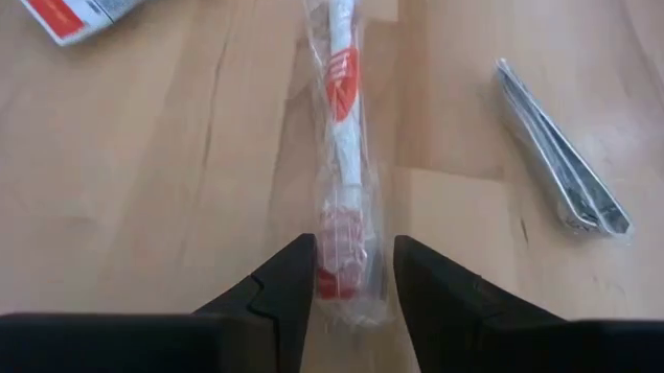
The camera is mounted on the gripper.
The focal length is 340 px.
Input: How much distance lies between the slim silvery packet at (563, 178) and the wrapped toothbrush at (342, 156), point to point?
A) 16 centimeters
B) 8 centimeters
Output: B
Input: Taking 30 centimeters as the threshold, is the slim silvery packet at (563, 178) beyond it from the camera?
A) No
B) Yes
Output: A
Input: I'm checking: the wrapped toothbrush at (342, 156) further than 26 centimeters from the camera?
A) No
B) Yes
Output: A
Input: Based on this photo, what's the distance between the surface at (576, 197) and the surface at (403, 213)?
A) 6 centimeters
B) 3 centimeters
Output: A
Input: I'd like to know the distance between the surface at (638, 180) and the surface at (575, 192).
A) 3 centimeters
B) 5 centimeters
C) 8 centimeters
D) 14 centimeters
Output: B
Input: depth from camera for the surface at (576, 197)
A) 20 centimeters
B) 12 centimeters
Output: B
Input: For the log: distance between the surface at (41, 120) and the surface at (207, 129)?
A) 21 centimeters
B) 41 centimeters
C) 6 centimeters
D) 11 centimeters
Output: C
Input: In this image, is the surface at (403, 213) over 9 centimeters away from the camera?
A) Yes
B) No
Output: A
